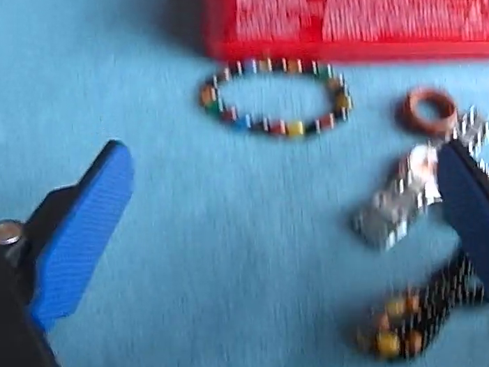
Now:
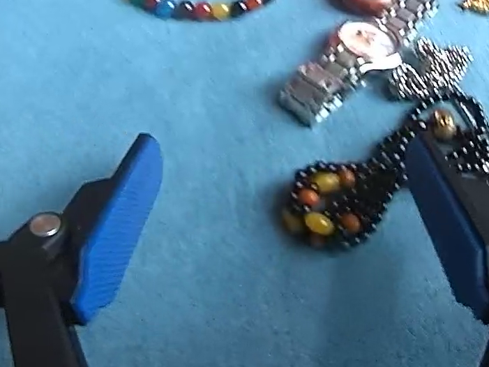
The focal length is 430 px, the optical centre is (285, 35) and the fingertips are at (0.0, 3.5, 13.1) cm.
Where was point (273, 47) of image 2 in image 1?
[346, 171]
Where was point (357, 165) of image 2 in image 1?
[421, 290]
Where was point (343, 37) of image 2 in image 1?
[412, 164]
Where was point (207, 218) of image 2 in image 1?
[287, 332]
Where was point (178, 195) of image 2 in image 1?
[260, 310]
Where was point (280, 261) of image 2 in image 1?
out of view
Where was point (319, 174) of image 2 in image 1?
[389, 300]
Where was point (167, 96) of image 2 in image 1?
[247, 216]
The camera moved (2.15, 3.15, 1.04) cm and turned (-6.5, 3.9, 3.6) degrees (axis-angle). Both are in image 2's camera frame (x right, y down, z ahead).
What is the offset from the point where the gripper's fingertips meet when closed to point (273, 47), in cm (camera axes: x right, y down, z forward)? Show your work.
Same point in image 1: (346, 171)
Lens distortion: too large to triangulate
Depth by eye ≈ 17.4 cm
Right of the camera = (x − centre x) × depth ÷ focal length = (273 − 285) × 17.4 ÷ 430 = -0.5 cm
Down from the camera = (y − centre y) × depth ÷ focal length = (47 − 35) × 17.4 ÷ 430 = 0.5 cm
From the fingertips = (right, down, depth) − fingertips = (-0.5, 0.5, 17.4) − (0.0, 3.5, 13.1) = (-0.5, -3.0, 4.3) cm
Between the fingers? no
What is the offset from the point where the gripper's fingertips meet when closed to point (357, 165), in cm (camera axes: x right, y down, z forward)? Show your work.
Same point in image 1: (421, 290)
Lens distortion: too large to triangulate
Depth by eye ≈ 12.8 cm
Right of the camera = (x − centre x) × depth ÷ focal length = (357 − 285) × 12.8 ÷ 430 = 2.1 cm
Down from the camera = (y − centre y) × depth ÷ focal length = (165 − 35) × 12.8 ÷ 430 = 3.9 cm
From the fingertips = (right, down, depth) − fingertips = (2.1, 3.9, 12.8) − (0.0, 3.5, 13.1) = (2.1, 0.4, -0.3) cm
Between the fingers? maybe
